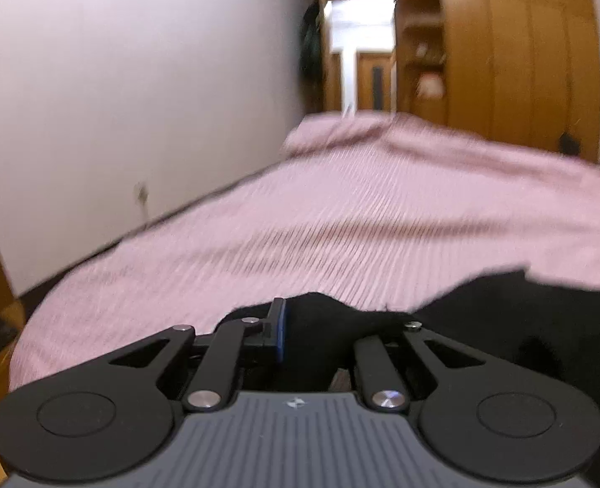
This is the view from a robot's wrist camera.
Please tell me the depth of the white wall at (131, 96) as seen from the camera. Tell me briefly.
About 122 cm from the camera.
